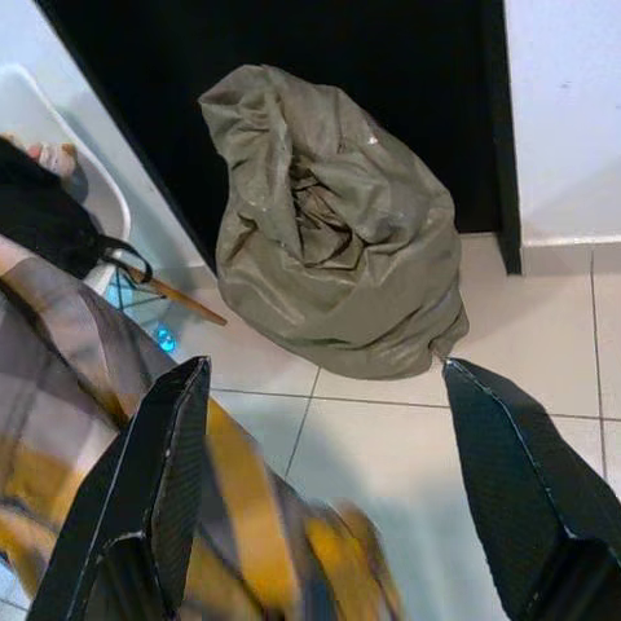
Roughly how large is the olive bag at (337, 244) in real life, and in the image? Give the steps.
Actual span ≈ 58.7 cm
Opposite edges: (322, 86), (350, 377)
Span in pixels = √((350 - 322)² + (377 - 86)²) = 292 px
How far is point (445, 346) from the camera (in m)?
1.061
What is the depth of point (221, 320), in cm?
140.1
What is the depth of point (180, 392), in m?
0.094
